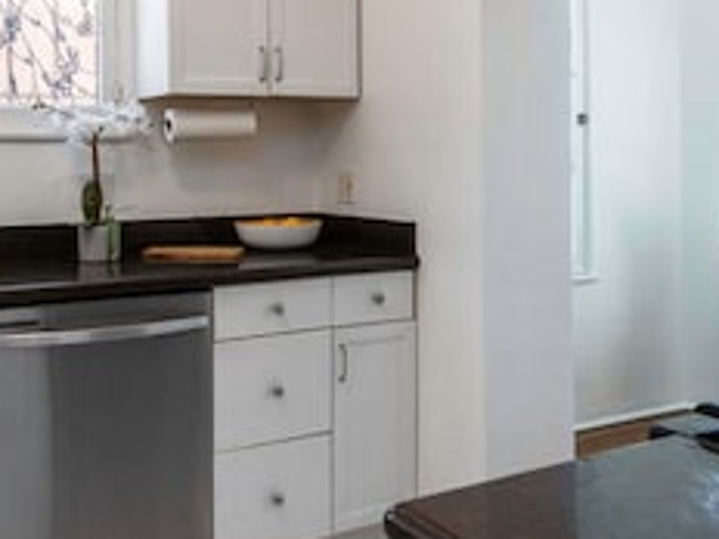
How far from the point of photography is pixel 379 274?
2.79 meters

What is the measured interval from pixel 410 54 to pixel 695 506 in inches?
83.6

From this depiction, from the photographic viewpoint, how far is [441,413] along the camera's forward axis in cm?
284

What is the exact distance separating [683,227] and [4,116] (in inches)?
121

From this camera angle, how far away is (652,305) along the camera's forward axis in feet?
14.3

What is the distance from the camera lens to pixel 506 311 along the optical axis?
2665 mm

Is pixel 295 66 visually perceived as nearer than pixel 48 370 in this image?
No

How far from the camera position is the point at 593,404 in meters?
4.18

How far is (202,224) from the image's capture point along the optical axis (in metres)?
3.14

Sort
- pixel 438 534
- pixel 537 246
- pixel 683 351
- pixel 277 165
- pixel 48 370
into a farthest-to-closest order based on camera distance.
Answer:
pixel 683 351, pixel 277 165, pixel 537 246, pixel 48 370, pixel 438 534

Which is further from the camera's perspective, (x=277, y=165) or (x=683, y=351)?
(x=683, y=351)

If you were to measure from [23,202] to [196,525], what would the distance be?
44.0 inches

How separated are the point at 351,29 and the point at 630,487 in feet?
7.62

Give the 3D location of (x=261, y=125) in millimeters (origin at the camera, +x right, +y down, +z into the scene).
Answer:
(-360, -533, 3257)

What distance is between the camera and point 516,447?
2727mm

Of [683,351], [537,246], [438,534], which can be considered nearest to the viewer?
[438,534]

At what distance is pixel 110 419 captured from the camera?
2.36 m

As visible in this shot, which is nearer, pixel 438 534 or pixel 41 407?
pixel 438 534

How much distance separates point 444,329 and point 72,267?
111cm

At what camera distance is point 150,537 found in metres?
2.47

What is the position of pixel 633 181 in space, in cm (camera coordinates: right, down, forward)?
(124, -42, 419)

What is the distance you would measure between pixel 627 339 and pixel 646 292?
234 millimetres

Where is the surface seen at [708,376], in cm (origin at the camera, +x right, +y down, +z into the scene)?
(162, 47, 445)
